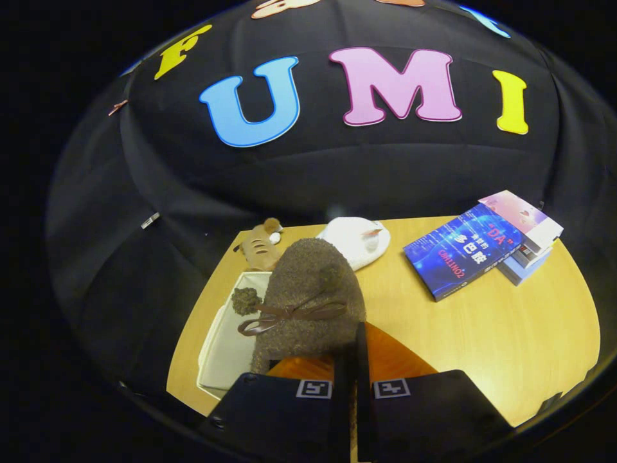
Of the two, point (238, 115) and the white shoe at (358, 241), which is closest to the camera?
The white shoe at (358, 241) is closer to the camera.

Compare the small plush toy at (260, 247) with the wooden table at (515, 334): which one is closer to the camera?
The wooden table is in front.

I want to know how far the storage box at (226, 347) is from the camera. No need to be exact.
29 cm from the camera.

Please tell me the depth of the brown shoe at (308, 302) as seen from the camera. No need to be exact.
That's 14 cm.

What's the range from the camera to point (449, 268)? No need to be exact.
Maybe 36 cm.

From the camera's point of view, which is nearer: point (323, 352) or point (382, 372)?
Point (382, 372) is closer.

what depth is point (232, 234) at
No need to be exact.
Close to 87 cm.

